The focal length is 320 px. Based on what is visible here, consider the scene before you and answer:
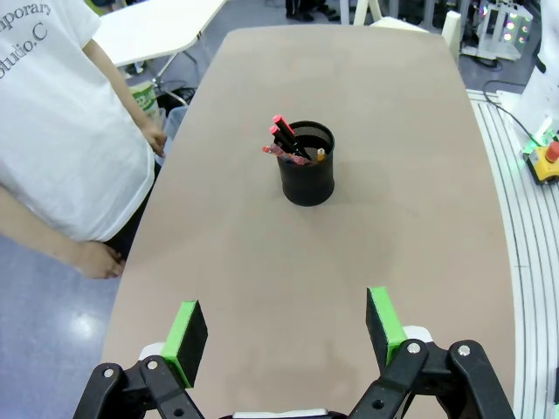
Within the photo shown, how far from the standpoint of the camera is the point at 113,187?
598 millimetres

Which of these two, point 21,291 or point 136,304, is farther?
point 21,291

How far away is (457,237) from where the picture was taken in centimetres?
42.3

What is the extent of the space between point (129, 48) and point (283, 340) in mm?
1012

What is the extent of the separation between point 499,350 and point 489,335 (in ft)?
0.090

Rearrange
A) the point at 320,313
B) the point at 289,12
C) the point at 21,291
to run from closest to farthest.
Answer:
the point at 320,313 → the point at 21,291 → the point at 289,12

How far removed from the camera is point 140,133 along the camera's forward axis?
67.5 cm

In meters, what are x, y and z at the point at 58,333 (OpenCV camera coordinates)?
(-1.269, 0.674, 1.405)

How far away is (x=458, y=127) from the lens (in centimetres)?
52.4

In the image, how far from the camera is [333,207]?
477mm

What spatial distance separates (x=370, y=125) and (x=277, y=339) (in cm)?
40.0

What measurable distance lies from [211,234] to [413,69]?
1.833ft

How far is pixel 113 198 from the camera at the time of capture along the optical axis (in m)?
0.607

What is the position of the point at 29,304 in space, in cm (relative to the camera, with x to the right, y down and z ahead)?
(-162.0, 57.4, 151.8)

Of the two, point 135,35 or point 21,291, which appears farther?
point 21,291

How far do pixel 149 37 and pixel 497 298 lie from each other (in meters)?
1.166

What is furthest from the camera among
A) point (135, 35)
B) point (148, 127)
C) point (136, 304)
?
point (135, 35)

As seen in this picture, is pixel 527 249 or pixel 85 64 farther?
pixel 527 249

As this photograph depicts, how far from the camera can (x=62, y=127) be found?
1.487ft

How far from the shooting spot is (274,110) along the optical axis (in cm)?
60.0

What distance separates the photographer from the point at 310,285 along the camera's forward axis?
1.385 ft

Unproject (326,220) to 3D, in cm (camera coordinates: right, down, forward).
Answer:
(6.7, 0.8, 46.7)

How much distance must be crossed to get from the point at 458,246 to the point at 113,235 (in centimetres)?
67.6
